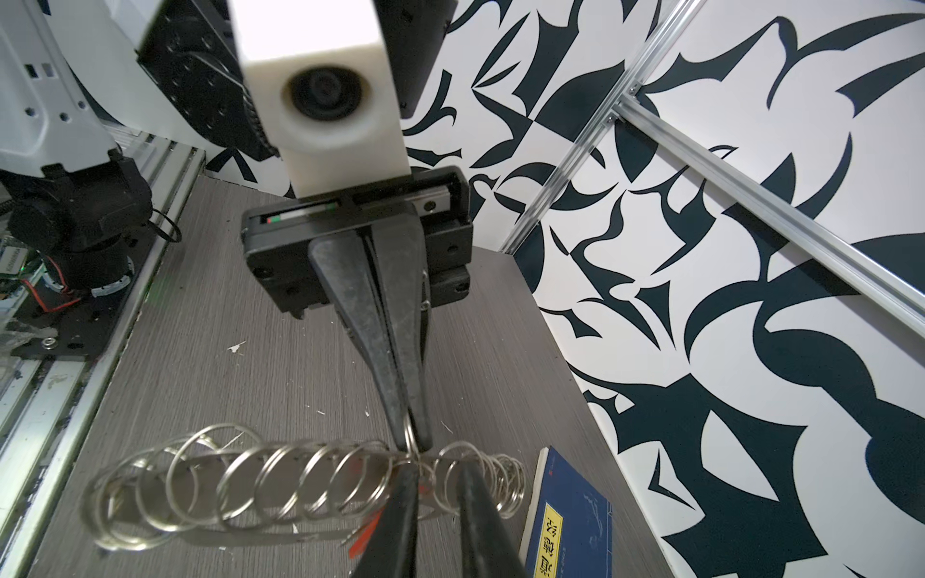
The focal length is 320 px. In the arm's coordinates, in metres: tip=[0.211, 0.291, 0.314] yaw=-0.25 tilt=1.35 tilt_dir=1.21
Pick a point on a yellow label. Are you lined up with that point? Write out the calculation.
Yellow label: pixel (550, 531)
Going straight down, the gripper lands: below the picture
Offset right in the picture ≈ 0.303 m
Offset up in the picture ≈ 0.089 m
Picture right, in the arm's axes = (cos(yaw), sin(yaw)) = (cos(-0.25), sin(-0.25)) = (0.969, -0.247)
Picture up, in the arm's axes = (-sin(yaw), cos(yaw)) = (0.247, 0.969)
Move = offset right * picture right + offset up * picture up = 0.303 * (0.969, -0.247) + 0.089 * (0.247, 0.969) = (0.316, 0.011) m
Goal = tip + move = (0.211, 0.291) + (0.316, 0.011) = (0.527, 0.302) m
Length of the move = sqrt(0.316^2 + 0.011^2) = 0.316 m
Lined up (within 0.02 m)? 0.316 >= 0.02, so no
